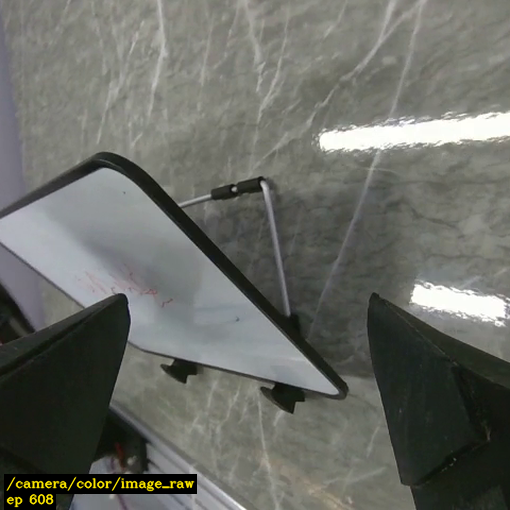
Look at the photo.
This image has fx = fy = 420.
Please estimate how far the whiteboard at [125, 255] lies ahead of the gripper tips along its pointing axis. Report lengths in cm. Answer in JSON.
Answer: {"estimate_cm": 7.7}
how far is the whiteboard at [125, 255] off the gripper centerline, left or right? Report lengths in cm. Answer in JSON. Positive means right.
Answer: {"right_cm": -7.7}
